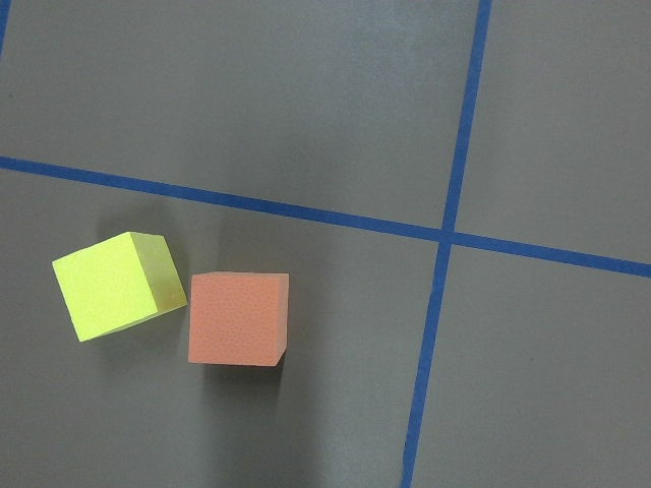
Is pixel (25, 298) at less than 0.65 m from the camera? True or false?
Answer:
true
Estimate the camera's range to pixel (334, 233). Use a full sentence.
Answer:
The camera is separated from pixel (334, 233) by 38.0 cm.
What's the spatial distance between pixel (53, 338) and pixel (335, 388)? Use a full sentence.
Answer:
Measured in 3D, the distance from pixel (53, 338) to pixel (335, 388) is 23.9 cm.
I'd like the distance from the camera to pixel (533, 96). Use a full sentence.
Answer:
The camera is separated from pixel (533, 96) by 37.4 cm.
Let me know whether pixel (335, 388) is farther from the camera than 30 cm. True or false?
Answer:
true
